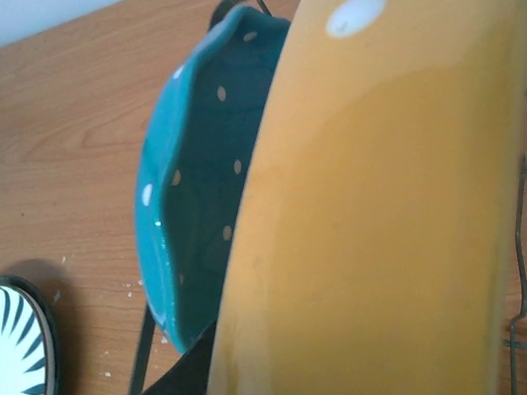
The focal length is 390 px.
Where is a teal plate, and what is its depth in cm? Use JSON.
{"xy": [194, 174], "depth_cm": 14.4}
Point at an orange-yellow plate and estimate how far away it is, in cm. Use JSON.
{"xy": [387, 203], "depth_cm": 6.4}
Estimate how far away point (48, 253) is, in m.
0.425
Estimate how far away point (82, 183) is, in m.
0.436
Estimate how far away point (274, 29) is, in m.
0.189
